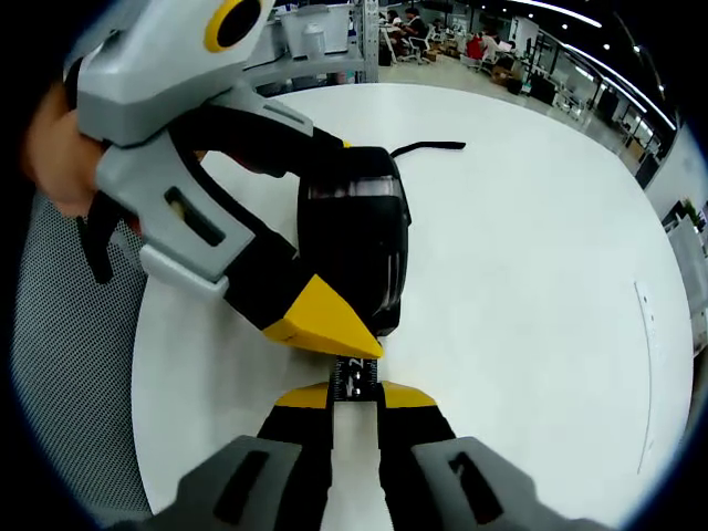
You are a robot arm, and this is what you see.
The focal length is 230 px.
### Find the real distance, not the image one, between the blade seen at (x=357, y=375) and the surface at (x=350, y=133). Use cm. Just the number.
25.2

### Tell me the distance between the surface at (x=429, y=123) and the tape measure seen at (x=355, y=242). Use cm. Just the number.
27.1

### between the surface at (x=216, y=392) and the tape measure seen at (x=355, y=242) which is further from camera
surface at (x=216, y=392)

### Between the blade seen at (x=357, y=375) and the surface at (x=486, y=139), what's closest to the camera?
blade seen at (x=357, y=375)

